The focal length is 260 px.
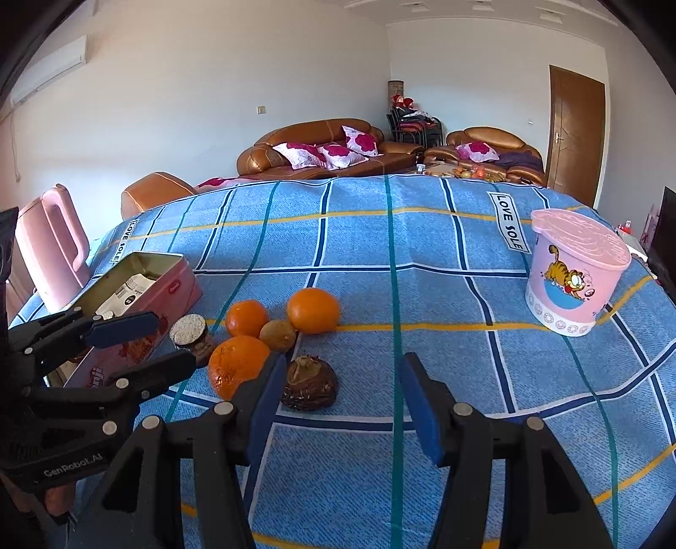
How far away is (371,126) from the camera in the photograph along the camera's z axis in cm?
299.8

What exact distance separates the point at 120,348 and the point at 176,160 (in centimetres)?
237.9

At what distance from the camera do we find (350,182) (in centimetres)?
32.1

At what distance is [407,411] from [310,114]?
3.277m

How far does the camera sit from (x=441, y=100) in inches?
114.79

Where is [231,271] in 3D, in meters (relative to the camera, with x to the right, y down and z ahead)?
(-0.127, -0.022, 0.282)

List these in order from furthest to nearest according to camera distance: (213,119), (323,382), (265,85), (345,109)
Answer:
(345,109) > (265,85) > (213,119) > (323,382)

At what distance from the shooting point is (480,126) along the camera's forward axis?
2784 mm

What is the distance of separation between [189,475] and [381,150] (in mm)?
3359

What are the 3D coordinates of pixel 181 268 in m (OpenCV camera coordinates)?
(-0.158, -0.022, 0.221)

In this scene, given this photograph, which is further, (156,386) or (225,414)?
(156,386)

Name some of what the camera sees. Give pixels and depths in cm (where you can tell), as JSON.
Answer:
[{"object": "open pink tin", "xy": [168, 291], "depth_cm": 20.8}, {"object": "round sandwich biscuit", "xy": [192, 334], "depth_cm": 17.1}, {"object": "lidded pink cartoon tub", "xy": [571, 274]}, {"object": "pink chair", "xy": [55, 244]}, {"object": "small brown kiwi-like fruit", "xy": [278, 334], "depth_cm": 17.6}, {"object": "dark wrinkled fruit", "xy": [310, 383], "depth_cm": 14.2}]

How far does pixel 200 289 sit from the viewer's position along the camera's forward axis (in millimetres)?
250

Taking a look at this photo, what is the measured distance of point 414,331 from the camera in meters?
0.188

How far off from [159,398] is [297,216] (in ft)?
0.827

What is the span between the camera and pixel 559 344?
0.157m

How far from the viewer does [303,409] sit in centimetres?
14.2

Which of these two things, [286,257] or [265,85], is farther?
[265,85]
